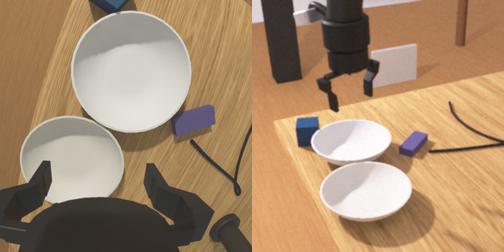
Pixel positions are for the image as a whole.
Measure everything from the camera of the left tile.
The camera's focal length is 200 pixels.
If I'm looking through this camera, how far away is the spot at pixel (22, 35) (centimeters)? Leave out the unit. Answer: 94.7
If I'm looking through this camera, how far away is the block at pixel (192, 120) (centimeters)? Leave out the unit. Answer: 30.4
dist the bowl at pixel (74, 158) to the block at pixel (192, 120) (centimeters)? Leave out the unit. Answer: 20.1
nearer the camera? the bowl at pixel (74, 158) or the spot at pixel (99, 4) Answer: spot at pixel (99, 4)
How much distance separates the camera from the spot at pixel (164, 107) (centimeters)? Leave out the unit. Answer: 28.1
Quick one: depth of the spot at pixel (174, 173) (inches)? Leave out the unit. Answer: 13.8
